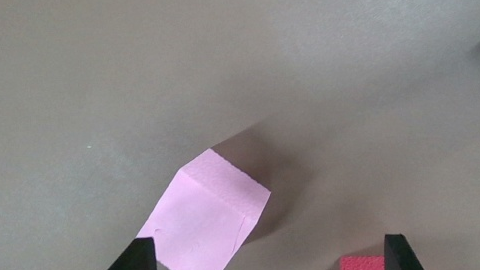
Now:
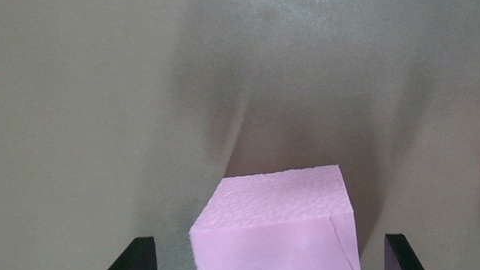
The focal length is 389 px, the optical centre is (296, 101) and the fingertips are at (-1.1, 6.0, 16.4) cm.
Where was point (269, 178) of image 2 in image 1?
[232, 170]
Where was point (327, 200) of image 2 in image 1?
[249, 207]
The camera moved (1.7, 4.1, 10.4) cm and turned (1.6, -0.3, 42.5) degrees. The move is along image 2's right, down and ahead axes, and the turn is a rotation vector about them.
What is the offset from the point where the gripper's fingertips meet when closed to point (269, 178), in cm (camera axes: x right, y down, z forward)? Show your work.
Same point in image 1: (232, 170)
Lens distortion: small
Corrected for the turn = (232, 170) rotated by (-1.6, 0.3, -42.5) degrees = (301, 205)
Parallax in x = 301 - 269 = 32 px
Pixels from centre = 301 - 296 = 5 px
Depth = (focal length × move right - pixels from centre × move ahead) / parallax = (389 × 1.7 - 5 × 10.4) / 32 = (661.3 - 52) / 32 = 609.3 / 32 = 19.0 cm
Right of the camera = (x - centre x) × depth / focal length = (269 - 296) × 19.0 / 389 = -1.3 cm
Down from the camera = (y - centre y) × depth / focal length = (178 - 101) × 19.0 / 389 = 3.8 cm
From the fingertips = (right, down, depth) - fingertips = (-1.3, 3.8, 19.0) - (-1.1, 6.0, 16.4) = (-0.2, -2.2, 2.6) cm
Between the fingers? no
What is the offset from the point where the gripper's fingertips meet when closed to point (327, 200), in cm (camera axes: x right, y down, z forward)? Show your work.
Same point in image 1: (249, 207)
Lens distortion: small
Corrected for the turn = (249, 207) rotated by (-1.6, 0.3, -42.5) degrees = (339, 221)
Parallax in y = 221 - 200 = 21 px
Pixels from centre = 221 - 101 = 120 px
Depth = (focal length × move down - pixels from centre × move ahead) / parallax = (389 × 4.1 - 120 × 10.4) / 21 = (1594.9 - 1248) / 21 = 346.9 / 21 = 16.5 cm
Right of the camera = (x - centre x) × depth / focal length = (327 - 296) × 16.5 / 389 = 1.3 cm
Down from the camera = (y - centre y) × depth / focal length = (200 - 101) × 16.5 / 389 = 4.2 cm
From the fingertips = (right, down, depth) - fingertips = (1.3, 4.2, 16.5) - (-1.1, 6.0, 16.4) = (2.4, -1.8, 0.1) cm
Between the fingers? no
